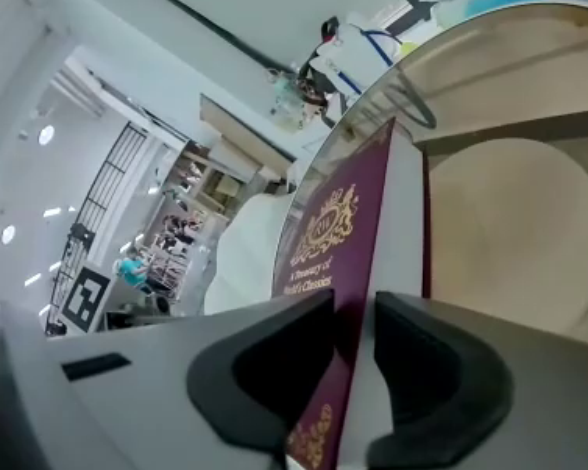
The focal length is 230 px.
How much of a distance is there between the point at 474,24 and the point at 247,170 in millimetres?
2503

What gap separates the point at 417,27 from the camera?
49.8 cm

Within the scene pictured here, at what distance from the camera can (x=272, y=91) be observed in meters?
1.218

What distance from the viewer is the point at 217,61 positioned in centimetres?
111.7

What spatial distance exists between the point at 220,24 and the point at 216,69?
259mm

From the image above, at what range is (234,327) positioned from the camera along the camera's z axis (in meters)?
0.087

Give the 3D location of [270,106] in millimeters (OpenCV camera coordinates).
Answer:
(-162, -710, 1235)

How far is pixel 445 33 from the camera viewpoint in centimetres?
27.9

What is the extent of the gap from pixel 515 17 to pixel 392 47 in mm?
357

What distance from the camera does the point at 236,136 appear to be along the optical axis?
192.3 cm

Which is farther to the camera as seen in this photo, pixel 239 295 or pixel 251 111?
pixel 251 111

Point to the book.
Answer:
(331, 231)

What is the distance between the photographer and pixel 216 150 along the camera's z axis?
245.9 cm

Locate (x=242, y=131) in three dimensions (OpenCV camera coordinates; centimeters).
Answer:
(-41.4, -75.1, 170.0)

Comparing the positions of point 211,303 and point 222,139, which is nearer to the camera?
point 211,303

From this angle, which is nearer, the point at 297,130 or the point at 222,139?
the point at 297,130

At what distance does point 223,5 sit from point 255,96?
0.507 meters

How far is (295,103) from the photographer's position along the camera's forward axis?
1.128 metres
